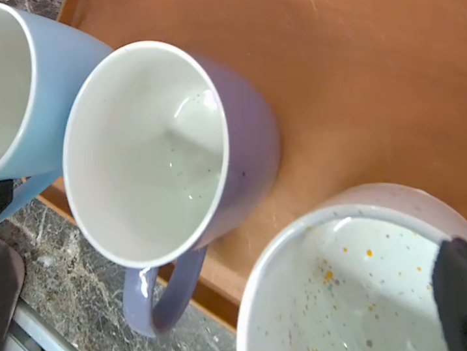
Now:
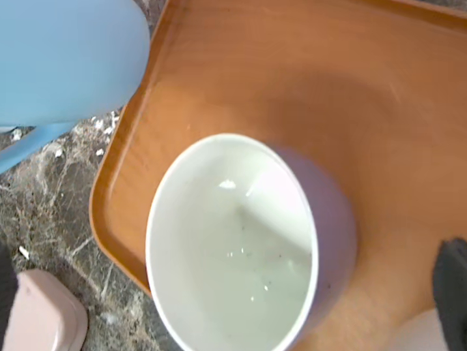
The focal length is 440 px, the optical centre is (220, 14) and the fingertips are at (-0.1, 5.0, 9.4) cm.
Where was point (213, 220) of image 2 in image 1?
[139, 143]
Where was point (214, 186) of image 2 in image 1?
[135, 105]
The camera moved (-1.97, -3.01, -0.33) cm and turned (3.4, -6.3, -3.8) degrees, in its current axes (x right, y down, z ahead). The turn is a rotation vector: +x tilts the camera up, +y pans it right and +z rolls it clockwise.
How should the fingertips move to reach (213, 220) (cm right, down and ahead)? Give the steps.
Same point in image 1: (139, 143)
Lens distortion: small, but non-square pixels can throw off triangulation
Depth ~ 24.4 cm
Right of the camera ~ -0.4 cm
Down from the camera ~ 10.7 cm
Offset = (right, down, depth) - fingertips = (-0.4, 10.7, 24.4) - (-0.1, 5.0, 9.4) = (-0.3, 5.7, 15.0) cm
Between the fingers? no
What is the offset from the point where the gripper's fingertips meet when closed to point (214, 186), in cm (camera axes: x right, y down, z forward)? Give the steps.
Same point in image 1: (135, 105)
Lens distortion: small, but non-square pixels can throw off triangulation
Depth ~ 23.4 cm
Right of the camera ~ -0.3 cm
Down from the camera ~ 8.5 cm
Offset = (right, down, depth) - fingertips = (-0.3, 8.5, 23.4) - (-0.1, 5.0, 9.4) = (-0.2, 3.5, 14.0) cm
Between the fingers? no
